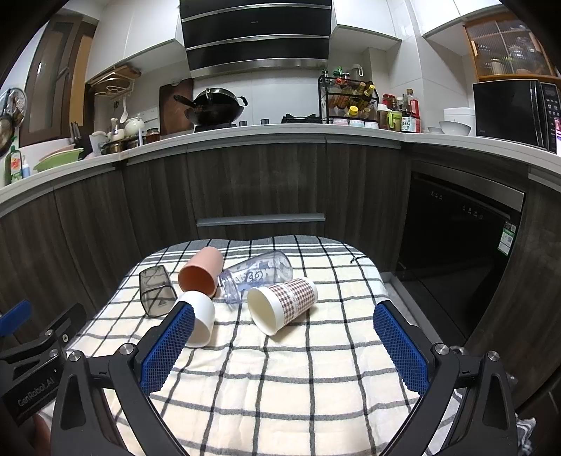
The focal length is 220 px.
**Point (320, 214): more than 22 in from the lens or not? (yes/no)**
yes

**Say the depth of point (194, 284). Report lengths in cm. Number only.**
36.5

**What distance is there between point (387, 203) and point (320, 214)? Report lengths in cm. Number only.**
32.6

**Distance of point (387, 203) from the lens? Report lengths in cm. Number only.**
91.5

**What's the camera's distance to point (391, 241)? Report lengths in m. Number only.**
0.993

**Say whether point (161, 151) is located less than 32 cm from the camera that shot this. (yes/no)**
no

